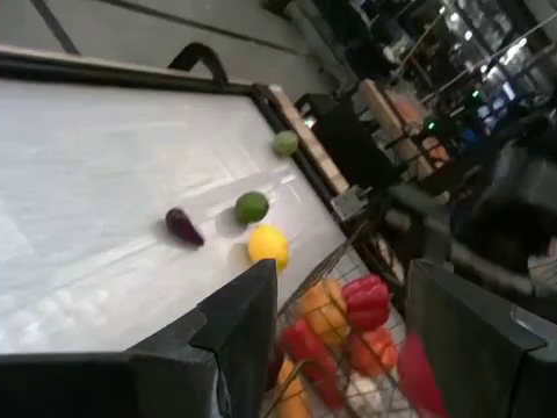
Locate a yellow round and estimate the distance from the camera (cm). (267, 246), 50.1 centimeters
